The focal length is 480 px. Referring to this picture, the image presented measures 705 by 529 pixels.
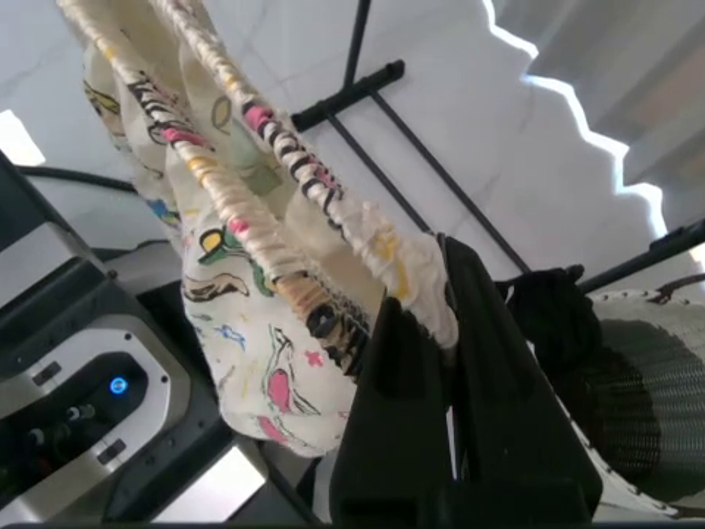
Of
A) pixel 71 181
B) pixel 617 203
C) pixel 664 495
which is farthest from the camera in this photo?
pixel 617 203

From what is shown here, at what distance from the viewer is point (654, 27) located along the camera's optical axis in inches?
41.25

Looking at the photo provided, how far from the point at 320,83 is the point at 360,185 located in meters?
0.305

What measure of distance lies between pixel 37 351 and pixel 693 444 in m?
1.085

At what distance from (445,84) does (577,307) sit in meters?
0.879

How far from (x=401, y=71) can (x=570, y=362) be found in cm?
91.3

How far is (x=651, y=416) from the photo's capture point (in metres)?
0.949

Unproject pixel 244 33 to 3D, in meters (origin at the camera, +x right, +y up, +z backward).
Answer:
(-0.279, 0.601, -1.252)

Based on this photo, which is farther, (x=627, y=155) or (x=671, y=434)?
(x=627, y=155)

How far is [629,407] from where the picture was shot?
3.237 feet

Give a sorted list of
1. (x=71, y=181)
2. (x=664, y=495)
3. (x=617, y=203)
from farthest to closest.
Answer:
1. (x=617, y=203)
2. (x=71, y=181)
3. (x=664, y=495)

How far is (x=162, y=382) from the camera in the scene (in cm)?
51.2

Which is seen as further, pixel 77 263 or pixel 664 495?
pixel 664 495

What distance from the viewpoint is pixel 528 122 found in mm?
1313

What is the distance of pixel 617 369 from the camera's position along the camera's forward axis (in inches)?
38.86

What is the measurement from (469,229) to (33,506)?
3.244 ft

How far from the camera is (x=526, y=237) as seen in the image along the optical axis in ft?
3.943

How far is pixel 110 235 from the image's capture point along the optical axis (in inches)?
40.96

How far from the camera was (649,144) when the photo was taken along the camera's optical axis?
47.78 inches

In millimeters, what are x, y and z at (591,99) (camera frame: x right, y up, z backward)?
(684, 475, -1303)

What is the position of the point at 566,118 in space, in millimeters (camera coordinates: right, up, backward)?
(625, 429, -1339)

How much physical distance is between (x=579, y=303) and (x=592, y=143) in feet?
2.904

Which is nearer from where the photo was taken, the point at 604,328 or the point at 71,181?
the point at 604,328
